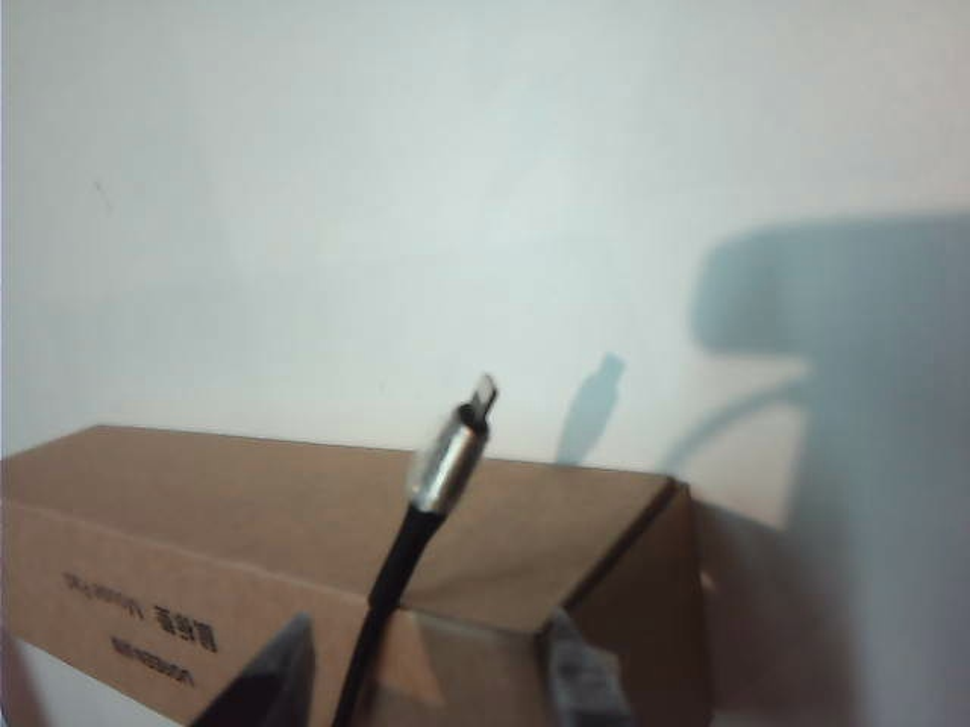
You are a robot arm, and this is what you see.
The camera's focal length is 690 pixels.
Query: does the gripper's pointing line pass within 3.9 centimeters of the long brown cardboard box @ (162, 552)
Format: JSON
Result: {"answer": false}
